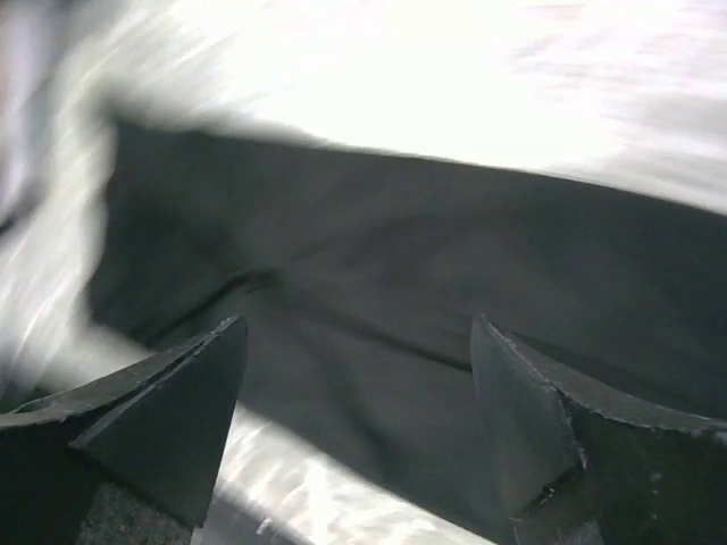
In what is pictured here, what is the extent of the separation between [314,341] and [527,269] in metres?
0.161

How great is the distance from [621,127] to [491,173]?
7.0 cm

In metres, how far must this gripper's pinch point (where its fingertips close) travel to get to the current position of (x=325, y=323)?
0.181

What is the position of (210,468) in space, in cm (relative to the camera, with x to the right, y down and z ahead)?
(-4.2, 5.2, 11.6)

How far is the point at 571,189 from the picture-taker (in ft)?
0.805

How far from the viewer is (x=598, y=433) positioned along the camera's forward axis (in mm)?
63

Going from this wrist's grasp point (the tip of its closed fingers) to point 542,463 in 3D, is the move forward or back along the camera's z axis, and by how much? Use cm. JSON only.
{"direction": "back", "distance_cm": 6.6}

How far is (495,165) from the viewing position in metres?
0.262

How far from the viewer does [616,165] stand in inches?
9.23

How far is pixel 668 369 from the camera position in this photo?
9.21 inches

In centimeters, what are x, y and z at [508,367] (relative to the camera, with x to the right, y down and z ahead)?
(3.2, 2.3, 10.5)

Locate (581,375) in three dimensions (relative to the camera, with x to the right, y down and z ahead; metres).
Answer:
(0.044, 0.022, 0.094)

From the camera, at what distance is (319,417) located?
34.0 centimetres

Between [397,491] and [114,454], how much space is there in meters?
0.281

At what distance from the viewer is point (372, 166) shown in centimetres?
29.7

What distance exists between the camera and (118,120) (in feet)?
1.329

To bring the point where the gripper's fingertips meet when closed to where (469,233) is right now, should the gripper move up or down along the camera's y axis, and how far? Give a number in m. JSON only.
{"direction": "up", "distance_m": 0.041}

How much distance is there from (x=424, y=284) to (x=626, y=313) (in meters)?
0.116

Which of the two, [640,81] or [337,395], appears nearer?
[640,81]

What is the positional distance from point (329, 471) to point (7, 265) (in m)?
0.467

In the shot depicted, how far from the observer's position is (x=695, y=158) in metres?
0.219

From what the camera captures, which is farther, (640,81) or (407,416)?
(407,416)

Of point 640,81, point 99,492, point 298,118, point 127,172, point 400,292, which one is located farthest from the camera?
point 127,172

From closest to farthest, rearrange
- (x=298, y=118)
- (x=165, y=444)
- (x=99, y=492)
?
1. (x=99, y=492)
2. (x=165, y=444)
3. (x=298, y=118)

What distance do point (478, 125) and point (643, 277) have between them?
0.407 ft

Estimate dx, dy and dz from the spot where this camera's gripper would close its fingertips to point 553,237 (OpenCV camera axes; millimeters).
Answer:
(108, -37, 103)

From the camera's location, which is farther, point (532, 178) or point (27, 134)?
point (27, 134)
